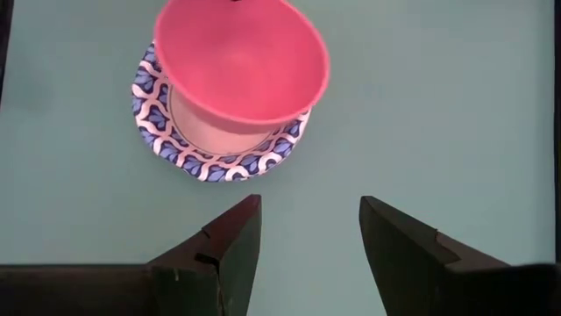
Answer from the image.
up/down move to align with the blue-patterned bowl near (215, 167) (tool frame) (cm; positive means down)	5.4
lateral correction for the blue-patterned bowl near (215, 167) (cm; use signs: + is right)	-8.4
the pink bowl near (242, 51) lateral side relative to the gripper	left
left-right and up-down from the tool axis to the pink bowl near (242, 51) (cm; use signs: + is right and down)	[-5.8, -5.8]
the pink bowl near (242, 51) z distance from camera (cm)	30.6
